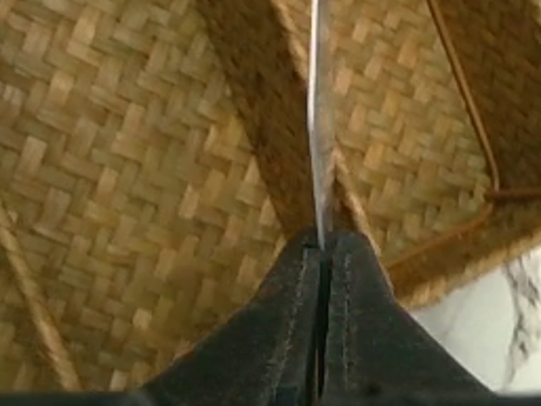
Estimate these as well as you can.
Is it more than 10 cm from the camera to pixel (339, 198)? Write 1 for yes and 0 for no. 1
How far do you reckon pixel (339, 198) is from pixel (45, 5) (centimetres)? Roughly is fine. 11 cm
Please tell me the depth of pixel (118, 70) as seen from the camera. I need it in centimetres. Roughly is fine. 27 cm
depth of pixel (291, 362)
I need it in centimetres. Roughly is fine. 9 cm
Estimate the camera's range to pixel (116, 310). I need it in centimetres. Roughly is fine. 26 cm
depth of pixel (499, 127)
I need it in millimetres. 296 mm
